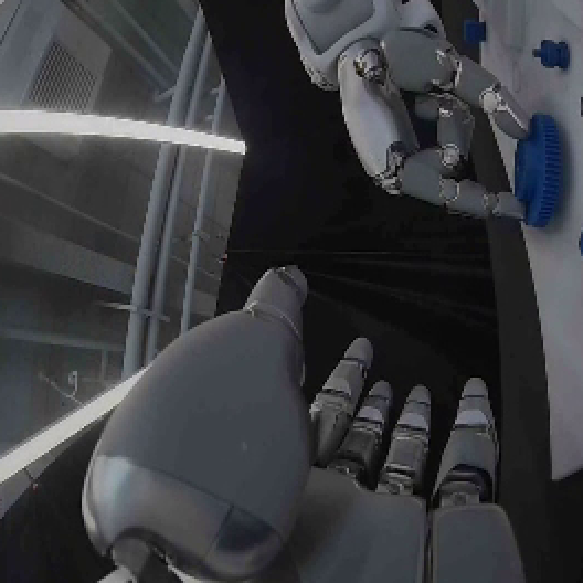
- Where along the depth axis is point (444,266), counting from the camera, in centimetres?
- 97 cm
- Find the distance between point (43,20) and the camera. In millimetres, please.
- 1427 mm
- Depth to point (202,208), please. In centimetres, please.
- 262 cm
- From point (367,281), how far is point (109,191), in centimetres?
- 207 cm
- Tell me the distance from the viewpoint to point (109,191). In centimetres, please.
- 204 cm
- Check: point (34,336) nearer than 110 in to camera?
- Yes
